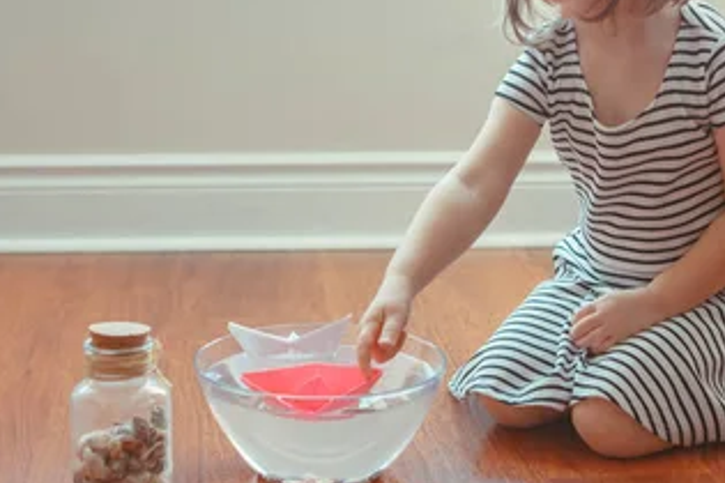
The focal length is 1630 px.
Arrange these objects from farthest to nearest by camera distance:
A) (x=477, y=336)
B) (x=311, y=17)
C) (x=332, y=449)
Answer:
(x=311, y=17), (x=477, y=336), (x=332, y=449)

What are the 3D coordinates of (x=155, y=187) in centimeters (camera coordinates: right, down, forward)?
(-28, -7, 224)

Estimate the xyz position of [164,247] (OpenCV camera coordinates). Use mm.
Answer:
(-273, 8, 2255)

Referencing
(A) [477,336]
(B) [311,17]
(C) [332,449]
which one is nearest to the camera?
(C) [332,449]

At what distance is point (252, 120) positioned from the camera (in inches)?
88.2

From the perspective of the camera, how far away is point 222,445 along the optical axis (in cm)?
148

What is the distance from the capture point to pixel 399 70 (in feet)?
7.34

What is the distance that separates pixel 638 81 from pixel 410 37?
2.46 feet

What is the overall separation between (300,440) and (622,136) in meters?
0.44

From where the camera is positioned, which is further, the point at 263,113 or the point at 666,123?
the point at 263,113

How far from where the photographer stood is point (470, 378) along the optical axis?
1.59 m

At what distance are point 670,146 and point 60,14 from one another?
99 centimetres

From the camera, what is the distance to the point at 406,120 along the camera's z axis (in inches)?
88.7

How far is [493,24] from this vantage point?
2227 millimetres

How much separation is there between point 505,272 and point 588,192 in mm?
531

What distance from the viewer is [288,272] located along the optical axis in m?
2.13

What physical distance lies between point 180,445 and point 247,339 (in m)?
0.13

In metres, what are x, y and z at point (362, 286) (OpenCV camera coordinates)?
(0.00, 0.06, 2.06)

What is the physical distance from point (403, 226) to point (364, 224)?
55mm

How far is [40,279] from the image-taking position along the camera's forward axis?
208cm

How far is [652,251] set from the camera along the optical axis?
1.55 meters

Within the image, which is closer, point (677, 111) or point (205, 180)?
point (677, 111)

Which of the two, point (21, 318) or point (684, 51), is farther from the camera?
point (21, 318)
